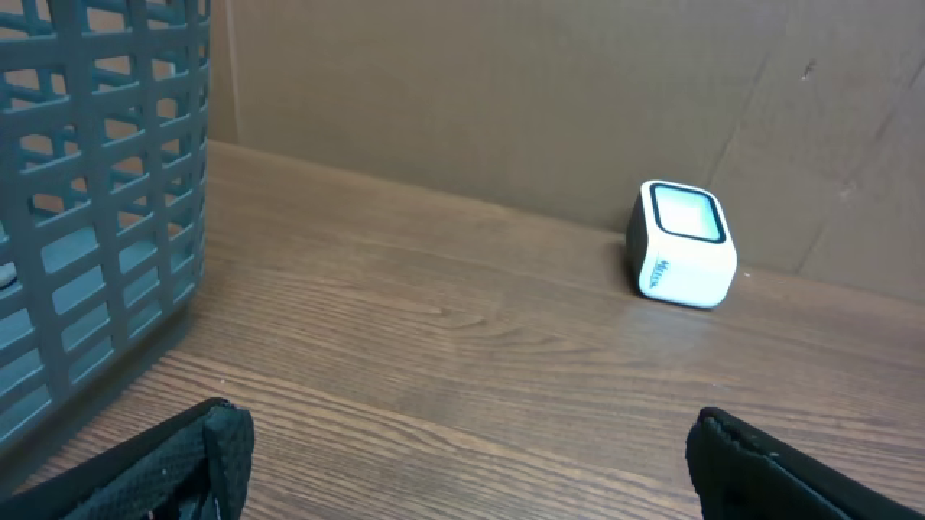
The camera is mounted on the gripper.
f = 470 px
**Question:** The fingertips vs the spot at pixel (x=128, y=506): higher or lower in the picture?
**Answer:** higher

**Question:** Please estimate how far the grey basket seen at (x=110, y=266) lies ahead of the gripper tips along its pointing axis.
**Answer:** approximately 0.133 m

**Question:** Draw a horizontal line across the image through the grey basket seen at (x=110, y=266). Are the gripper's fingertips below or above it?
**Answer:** below

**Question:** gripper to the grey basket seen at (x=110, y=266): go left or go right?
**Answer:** left

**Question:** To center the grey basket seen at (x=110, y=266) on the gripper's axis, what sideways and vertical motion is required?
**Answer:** left: 0.173 m; down: 0.031 m

